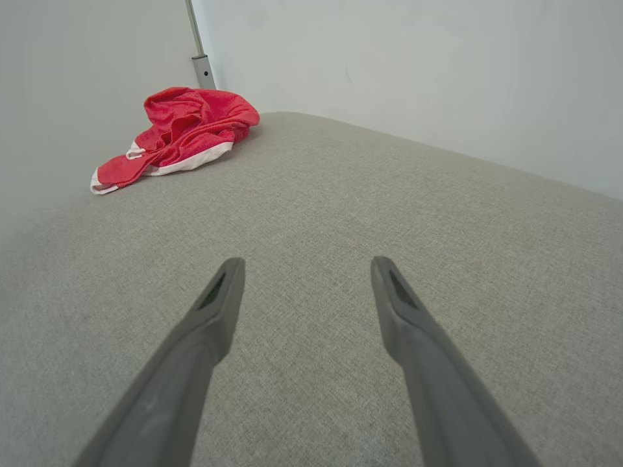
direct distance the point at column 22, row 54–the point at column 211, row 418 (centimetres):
84
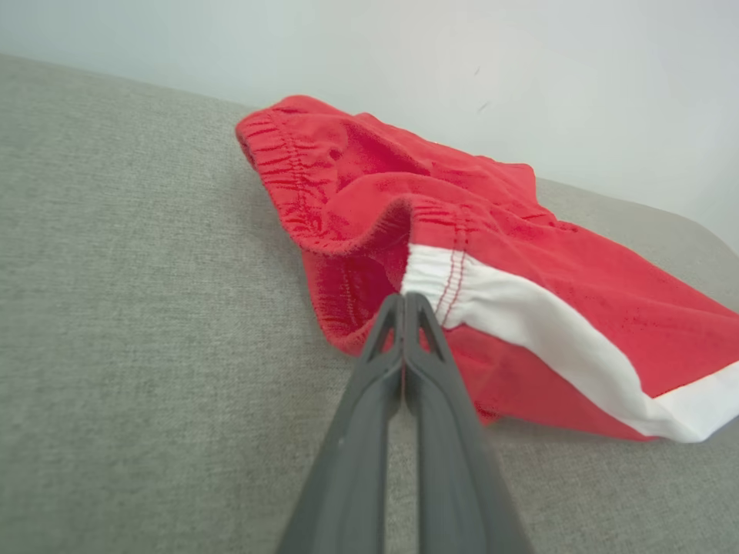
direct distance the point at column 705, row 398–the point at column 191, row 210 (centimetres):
26
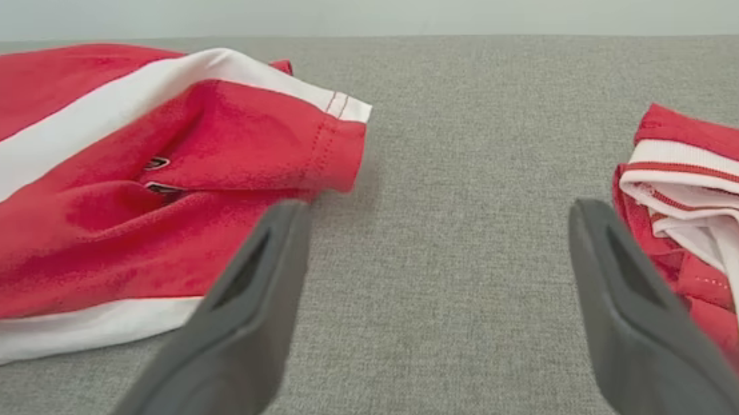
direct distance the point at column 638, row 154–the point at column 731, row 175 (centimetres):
3
